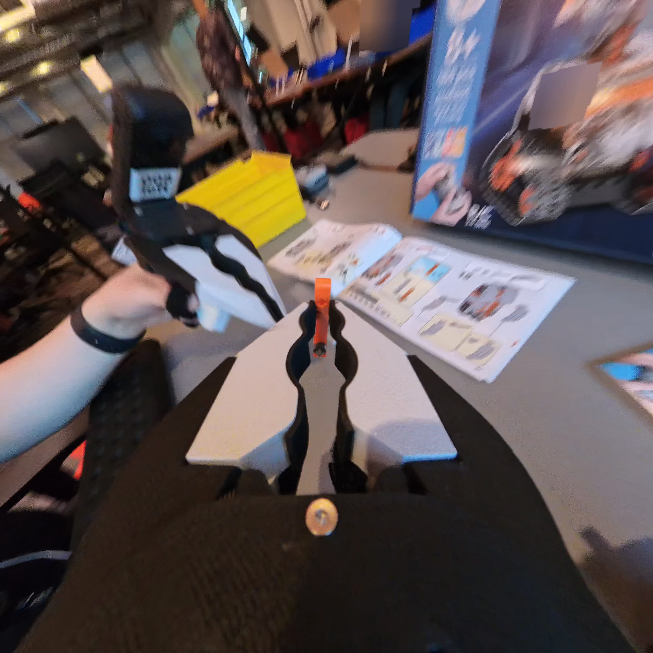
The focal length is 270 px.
How far away does pixel (571, 412) sit from the point where this was shot? 0.173 meters.
Tell me the distance between pixel (571, 412) and pixel (73, 379). 0.438 meters.
How long would a straight line from pixel (515, 121) to pixel (101, 397) be? 0.512 meters.
Which lies at the greater depth: pixel (101, 397) or pixel (226, 94)? Pixel (226, 94).
Depth to pixel (225, 195), please. 0.600 meters.
